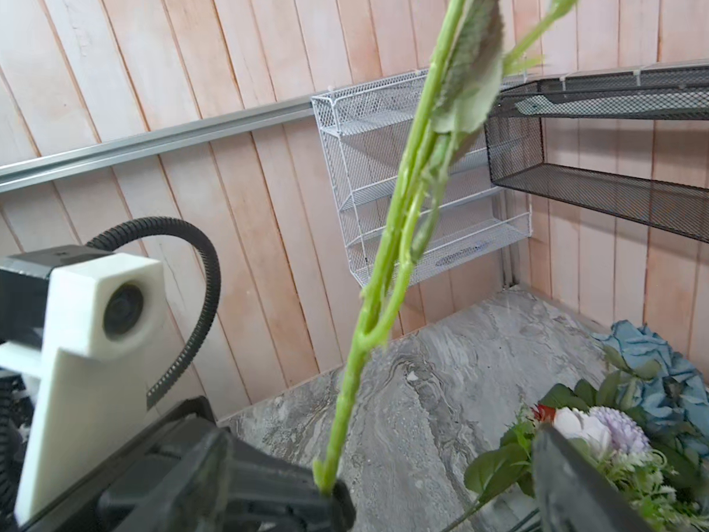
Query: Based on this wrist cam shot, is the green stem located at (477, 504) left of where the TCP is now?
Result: No.
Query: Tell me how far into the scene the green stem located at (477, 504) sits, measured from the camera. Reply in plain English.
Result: From the look of it, the green stem located at (477, 504) is 43.1 cm from the camera.
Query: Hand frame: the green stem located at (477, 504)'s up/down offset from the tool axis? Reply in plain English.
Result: For the arm to point straight at the green stem located at (477, 504), its up/down shift in the gripper's own frame is 36.5 cm down.
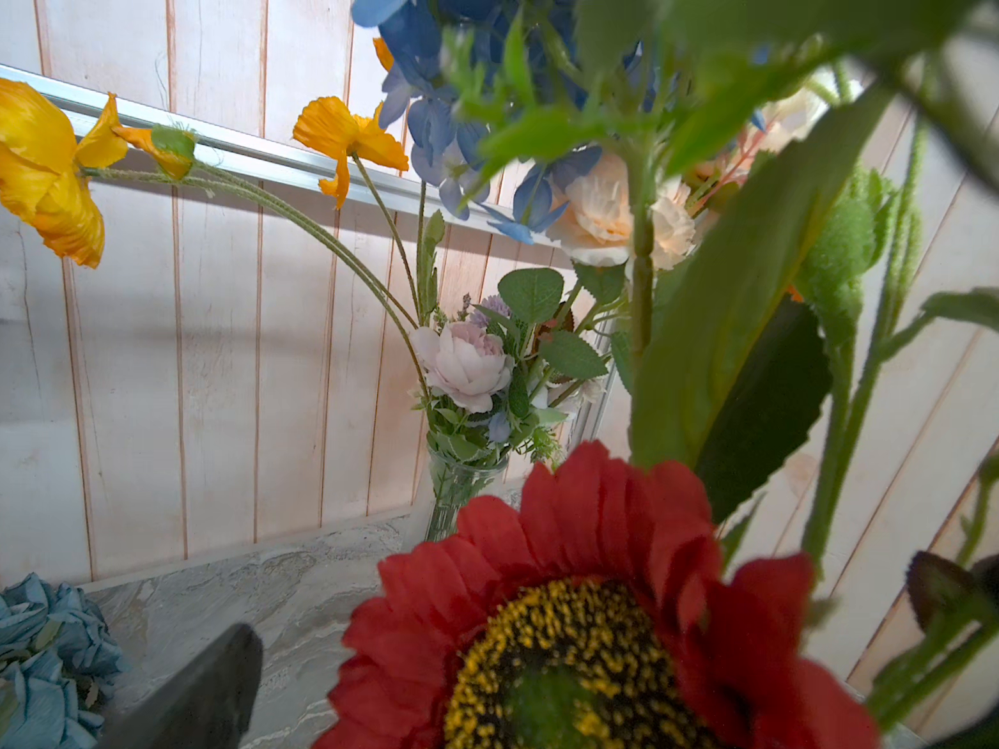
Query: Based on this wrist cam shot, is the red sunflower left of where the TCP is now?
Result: No.
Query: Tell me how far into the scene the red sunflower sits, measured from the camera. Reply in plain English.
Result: From the look of it, the red sunflower is 7.0 cm from the camera.
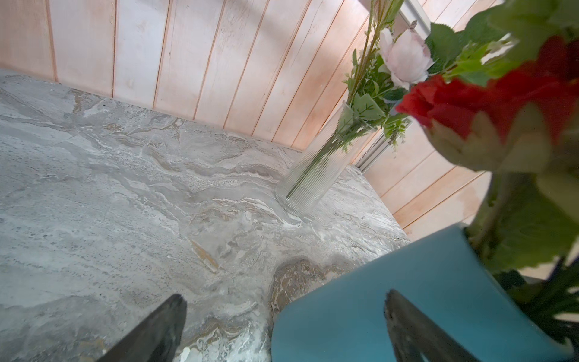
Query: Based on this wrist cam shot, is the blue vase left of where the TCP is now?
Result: No.
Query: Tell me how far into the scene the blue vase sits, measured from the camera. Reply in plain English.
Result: From the look of it, the blue vase is 17.7 cm from the camera.
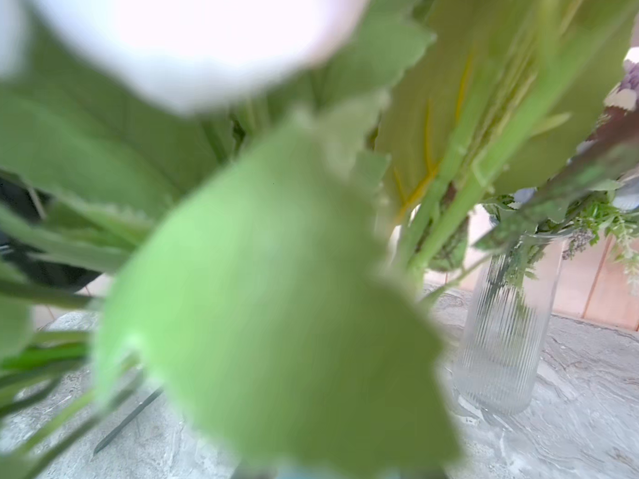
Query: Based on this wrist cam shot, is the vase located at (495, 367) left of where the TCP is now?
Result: No.
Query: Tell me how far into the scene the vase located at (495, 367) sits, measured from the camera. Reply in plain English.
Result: From the look of it, the vase located at (495, 367) is 33.1 cm from the camera.
